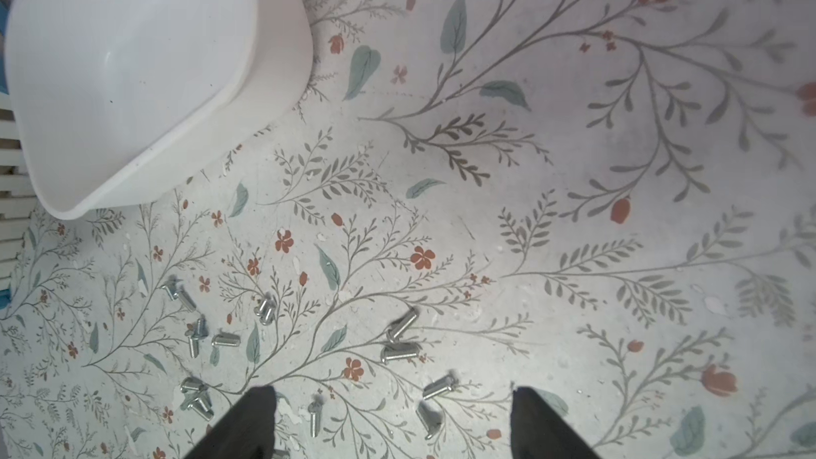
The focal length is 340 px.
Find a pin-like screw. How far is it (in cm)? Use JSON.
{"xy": [399, 328], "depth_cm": 20.6}
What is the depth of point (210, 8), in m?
0.254
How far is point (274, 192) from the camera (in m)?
0.246
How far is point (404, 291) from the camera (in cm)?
20.8
